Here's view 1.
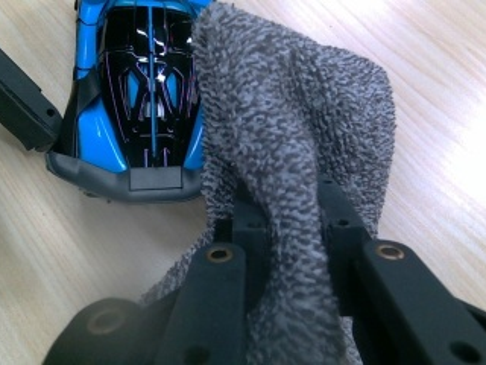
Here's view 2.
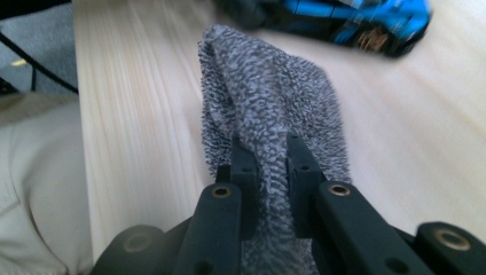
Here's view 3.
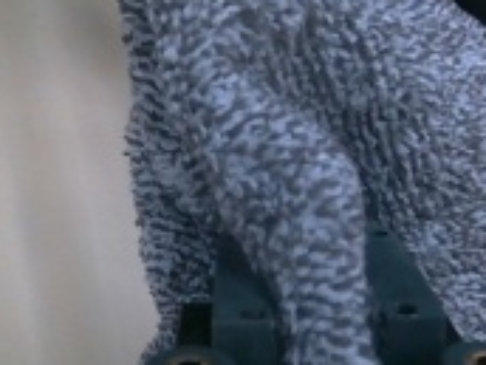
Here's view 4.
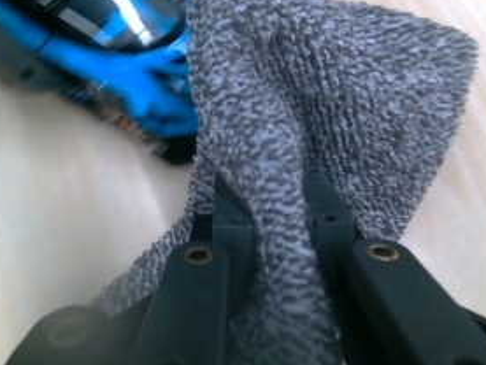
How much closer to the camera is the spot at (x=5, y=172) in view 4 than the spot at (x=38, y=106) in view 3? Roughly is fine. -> 10 cm.
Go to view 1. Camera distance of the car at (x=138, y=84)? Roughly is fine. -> 13 cm.
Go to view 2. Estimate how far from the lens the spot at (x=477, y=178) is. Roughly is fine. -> 14 cm.
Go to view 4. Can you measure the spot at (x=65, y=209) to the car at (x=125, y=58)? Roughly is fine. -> 5 cm.
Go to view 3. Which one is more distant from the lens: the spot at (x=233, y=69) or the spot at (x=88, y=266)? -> The spot at (x=88, y=266).
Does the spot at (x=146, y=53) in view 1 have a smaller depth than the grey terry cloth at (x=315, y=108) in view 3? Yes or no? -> No.
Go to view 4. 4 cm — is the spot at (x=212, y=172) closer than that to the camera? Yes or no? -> No.
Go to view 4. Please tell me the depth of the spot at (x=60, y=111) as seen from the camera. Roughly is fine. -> 13 cm.
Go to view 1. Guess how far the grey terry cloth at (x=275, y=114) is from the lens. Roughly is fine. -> 9 cm.
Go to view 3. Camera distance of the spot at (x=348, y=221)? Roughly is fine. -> 8 cm.
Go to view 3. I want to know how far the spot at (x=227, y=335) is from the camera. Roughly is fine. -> 8 cm.
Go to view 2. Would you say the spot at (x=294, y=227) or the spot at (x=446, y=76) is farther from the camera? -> The spot at (x=446, y=76).
